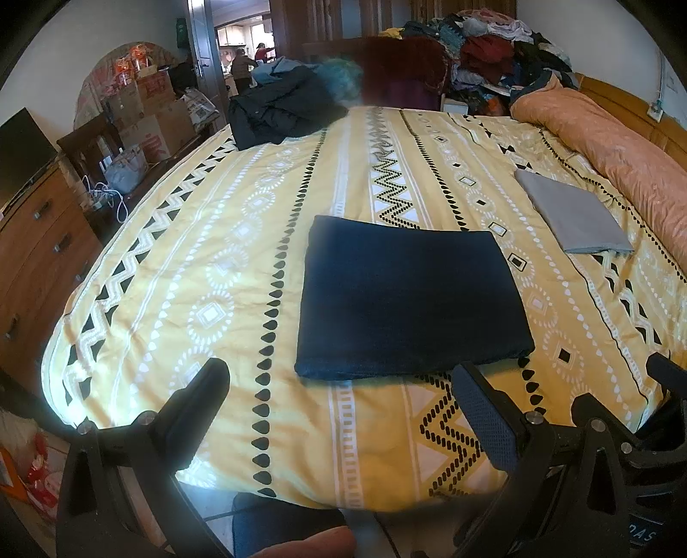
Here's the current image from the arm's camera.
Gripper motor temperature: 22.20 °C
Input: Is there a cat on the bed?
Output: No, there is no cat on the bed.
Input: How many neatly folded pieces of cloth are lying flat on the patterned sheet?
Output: There are two neatly folded pieces of cloth on the sheet.
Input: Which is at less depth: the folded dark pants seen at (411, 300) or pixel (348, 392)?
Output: Pixel (348, 392)
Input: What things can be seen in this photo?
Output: Bed, folded cloths, dark crumpled garment, orange bedding, clothes pile, drawers, cardboard boxes, gripper fingers
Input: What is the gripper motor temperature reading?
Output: 22.20 °C
